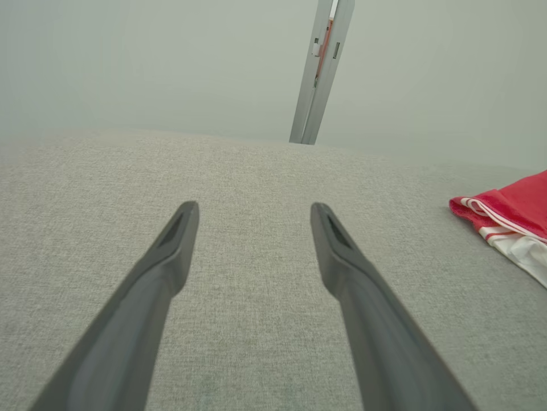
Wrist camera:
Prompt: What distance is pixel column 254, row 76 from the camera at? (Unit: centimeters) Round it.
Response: 66 cm

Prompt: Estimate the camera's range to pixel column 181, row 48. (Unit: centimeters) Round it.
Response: 61 cm

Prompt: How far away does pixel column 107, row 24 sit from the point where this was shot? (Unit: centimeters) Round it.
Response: 56 cm

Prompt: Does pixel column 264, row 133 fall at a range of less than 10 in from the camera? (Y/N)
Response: N

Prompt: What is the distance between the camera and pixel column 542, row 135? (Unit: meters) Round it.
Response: 0.85 m

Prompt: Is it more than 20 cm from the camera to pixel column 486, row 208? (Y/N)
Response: Y

